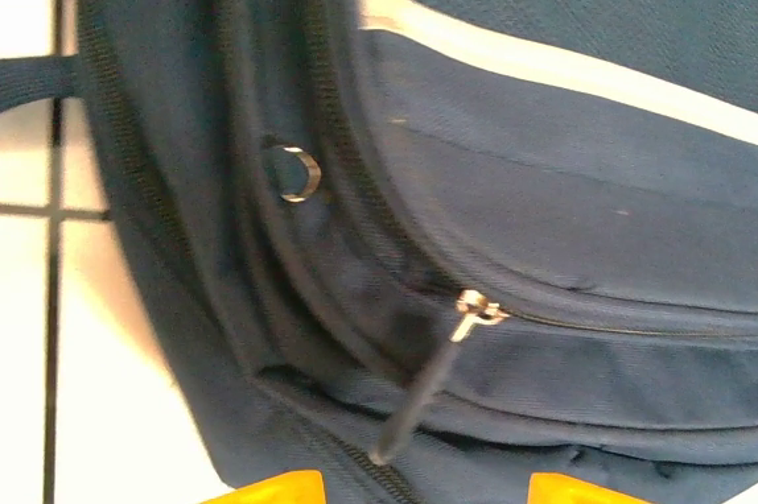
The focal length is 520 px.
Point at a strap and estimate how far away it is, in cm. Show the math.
Position in the image: (28, 78)
Endpoints: (36, 56), (39, 100)
Span in the image = sqrt((39 - 36)**2 + (100 - 56)**2) = 44 px
Physical span ~ 1.3 cm
Distance = focal length * physical span / span in the image = 520 * 1.3 / 44 = 15.4 cm
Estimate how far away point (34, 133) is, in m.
0.16
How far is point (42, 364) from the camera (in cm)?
15.8
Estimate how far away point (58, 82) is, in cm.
16.4
